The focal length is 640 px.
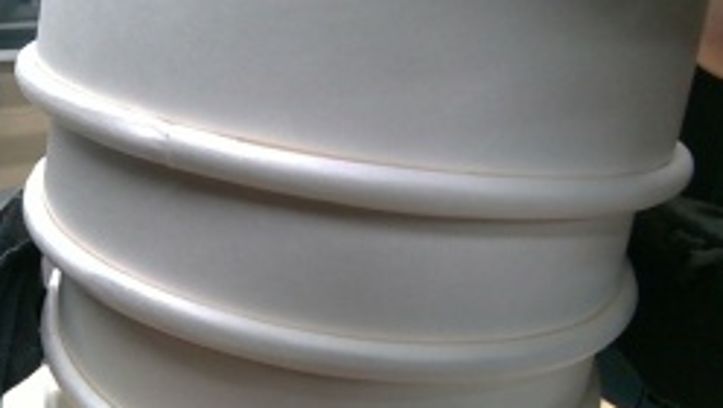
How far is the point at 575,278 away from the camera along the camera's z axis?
66 millimetres

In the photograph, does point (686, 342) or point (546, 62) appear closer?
point (546, 62)

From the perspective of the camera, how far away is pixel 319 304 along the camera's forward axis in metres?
0.058

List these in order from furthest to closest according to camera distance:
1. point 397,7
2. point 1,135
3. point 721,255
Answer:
point 1,135 > point 721,255 > point 397,7

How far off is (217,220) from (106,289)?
0.015 meters

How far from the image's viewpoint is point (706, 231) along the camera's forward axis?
0.285ft

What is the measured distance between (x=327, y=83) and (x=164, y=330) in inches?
1.11

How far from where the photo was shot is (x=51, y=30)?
0.062 metres

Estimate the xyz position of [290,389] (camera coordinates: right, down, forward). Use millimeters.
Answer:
(-7, 18, 61)

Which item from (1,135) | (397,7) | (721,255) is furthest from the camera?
(1,135)

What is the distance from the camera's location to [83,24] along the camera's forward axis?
0.058m

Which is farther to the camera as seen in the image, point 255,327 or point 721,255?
point 721,255

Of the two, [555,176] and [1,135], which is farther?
[1,135]

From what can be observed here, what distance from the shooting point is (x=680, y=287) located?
0.289ft

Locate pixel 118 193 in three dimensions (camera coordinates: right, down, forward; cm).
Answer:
(-2.4, -0.1, 5.9)

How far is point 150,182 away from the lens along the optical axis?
5.7 centimetres

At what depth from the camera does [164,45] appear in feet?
0.175

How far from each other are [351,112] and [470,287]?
0.020 m

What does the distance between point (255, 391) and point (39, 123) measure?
63.16 inches

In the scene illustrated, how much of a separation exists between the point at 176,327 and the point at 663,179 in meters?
0.049

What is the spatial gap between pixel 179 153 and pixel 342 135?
0.046 feet

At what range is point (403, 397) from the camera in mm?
62

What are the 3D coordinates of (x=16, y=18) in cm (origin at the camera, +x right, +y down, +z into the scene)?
(-83.3, -45.0, 141.8)
